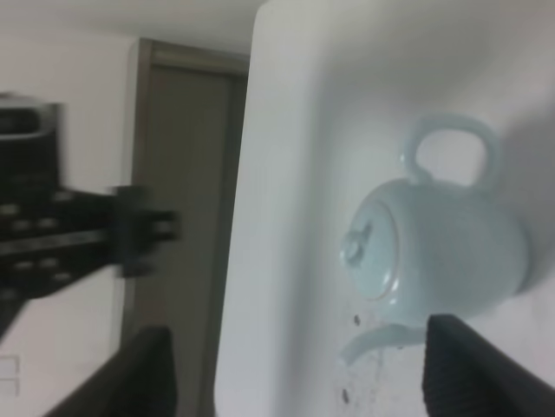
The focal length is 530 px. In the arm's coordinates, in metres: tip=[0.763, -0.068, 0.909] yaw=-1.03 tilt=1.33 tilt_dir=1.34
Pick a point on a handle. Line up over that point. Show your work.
Handle: pixel (484, 135)
Spot straight below the gripper: right of the image
Error right in the image ~ -0.085 m
Error up in the image ~ 0.121 m
Image right, in the arm's axes = (cos(yaw), sin(yaw)) = (cos(-1.03), sin(-1.03)) = (0.515, -0.857)
Image up, in the arm's axes = (-sin(yaw), cos(yaw)) = (0.857, 0.515)
Move = error right * image right + error up * image up = -0.085 * (0.515, -0.857) + 0.121 * (0.857, 0.515) = (0.060, 0.135) m
Target = tip + move = (0.763, -0.068) + (0.060, 0.135) = (0.823, 0.067) m
Length of the move = sqrt(0.060**2 + 0.135**2) = 0.148 m
Already lined up (within 0.02 m)? 0.148 >= 0.02, so no
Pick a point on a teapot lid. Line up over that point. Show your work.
Teapot lid: pixel (370, 245)
Spot straight below the gripper: right of the image
Error right in the image ~ -0.082 m
Error up in the image ~ 0.052 m
Image right, in the arm's axes = (cos(yaw), sin(yaw)) = (cos(-1.03), sin(-1.03)) = (0.515, -0.857)
Image up, in the arm's axes = (-sin(yaw), cos(yaw)) = (0.857, 0.515)
Move = error right * image right + error up * image up = -0.082 * (0.515, -0.857) + 0.052 * (0.857, 0.515) = (0.002, 0.097) m
Target = tip + move = (0.763, -0.068) + (0.002, 0.097) = (0.765, 0.029) m
Length of the move = sqrt(0.002**2 + 0.097**2) = 0.097 m
Already lined up (within 0.02 m)? 0.097 >= 0.02, so no
